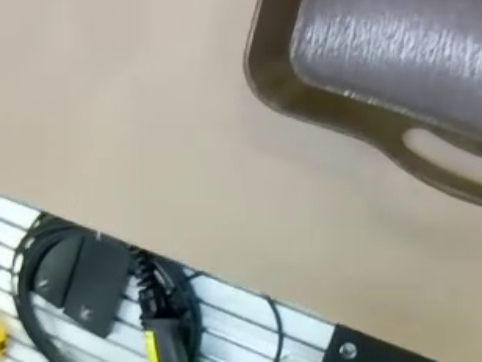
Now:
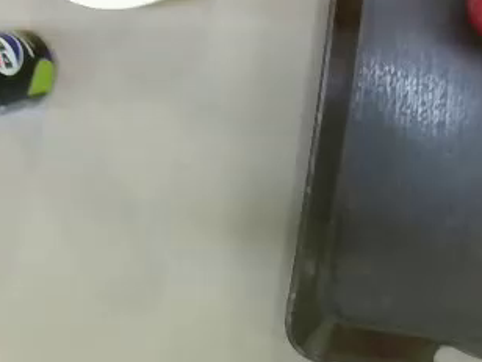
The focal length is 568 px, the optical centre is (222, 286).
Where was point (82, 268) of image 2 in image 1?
[80, 16]
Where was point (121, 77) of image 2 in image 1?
out of view
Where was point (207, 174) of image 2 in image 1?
out of view
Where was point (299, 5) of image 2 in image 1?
out of view
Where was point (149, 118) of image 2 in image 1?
out of view
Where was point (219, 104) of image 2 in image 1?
out of view
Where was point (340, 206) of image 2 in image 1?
out of view
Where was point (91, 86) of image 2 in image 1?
out of view
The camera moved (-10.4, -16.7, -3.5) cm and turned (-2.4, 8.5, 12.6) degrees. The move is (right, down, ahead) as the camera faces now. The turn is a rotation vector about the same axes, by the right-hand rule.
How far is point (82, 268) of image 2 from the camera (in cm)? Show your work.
Same point in image 1: (80, 16)
Lens distortion: too large to triangulate
Depth ≈ 38.0 cm
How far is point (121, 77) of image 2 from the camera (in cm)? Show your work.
Same point in image 1: out of view, so can't triangulate
Depth ≈ 32.4 cm
